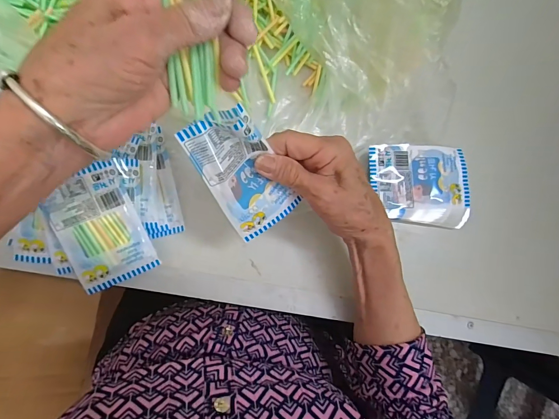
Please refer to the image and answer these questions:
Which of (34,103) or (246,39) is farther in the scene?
(246,39)

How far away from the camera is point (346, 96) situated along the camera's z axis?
12.85 inches

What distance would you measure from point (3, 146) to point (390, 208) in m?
0.303

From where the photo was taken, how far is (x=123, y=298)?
0.482 m

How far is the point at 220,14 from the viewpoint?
0.188 m

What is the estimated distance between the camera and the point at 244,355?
1.127ft

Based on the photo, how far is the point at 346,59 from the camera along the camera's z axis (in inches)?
11.96

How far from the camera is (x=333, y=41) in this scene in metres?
0.298

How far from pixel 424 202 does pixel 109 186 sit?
301mm

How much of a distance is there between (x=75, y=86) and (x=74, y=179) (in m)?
0.153

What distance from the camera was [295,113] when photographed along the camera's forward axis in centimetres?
34.2

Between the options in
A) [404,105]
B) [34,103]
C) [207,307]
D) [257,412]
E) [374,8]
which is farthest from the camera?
[207,307]

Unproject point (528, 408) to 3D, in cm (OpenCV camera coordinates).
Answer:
(79.1, 63.2, 103.5)

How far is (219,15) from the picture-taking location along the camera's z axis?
188 mm

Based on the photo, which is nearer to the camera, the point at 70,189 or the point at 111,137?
the point at 111,137

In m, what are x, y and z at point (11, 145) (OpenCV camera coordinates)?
(-0.127, -0.030, 0.165)

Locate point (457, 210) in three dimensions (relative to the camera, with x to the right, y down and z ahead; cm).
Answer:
(18.6, 0.1, 34.5)

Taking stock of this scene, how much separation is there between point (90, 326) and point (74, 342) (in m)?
0.025

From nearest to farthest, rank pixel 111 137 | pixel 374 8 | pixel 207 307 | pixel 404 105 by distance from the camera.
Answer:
pixel 111 137 < pixel 374 8 < pixel 404 105 < pixel 207 307

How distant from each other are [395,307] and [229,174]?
18.3 centimetres

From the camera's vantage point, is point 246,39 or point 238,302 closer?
point 246,39

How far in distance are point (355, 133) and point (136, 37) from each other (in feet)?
0.738

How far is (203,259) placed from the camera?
341 millimetres
